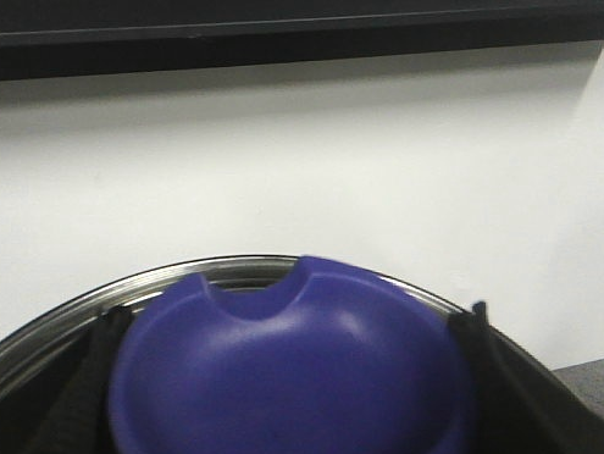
[request] Give the depth of the spot at pixel [405, 39] relative to the camera.
(A) 650 mm (B) 168 mm (C) 86 mm (D) 331 mm
[reply] (D)
[request] which is deeper the spot at pixel [565, 263] or the spot at pixel [305, 421]
(A) the spot at pixel [565, 263] (B) the spot at pixel [305, 421]
[reply] (A)
[request] Please determine whether the spot at pixel [397, 26] is closer to the camera than the spot at pixel [249, 123].
(A) Yes (B) No
[reply] (A)
[request] Is the gap between the camera and the spot at pixel [303, 105] smaller than 200 mm?
(A) No (B) Yes
[reply] (A)
[request] Is the spot at pixel [598, 70] in excess of 300 mm from the lens?
(A) Yes (B) No
[reply] (A)
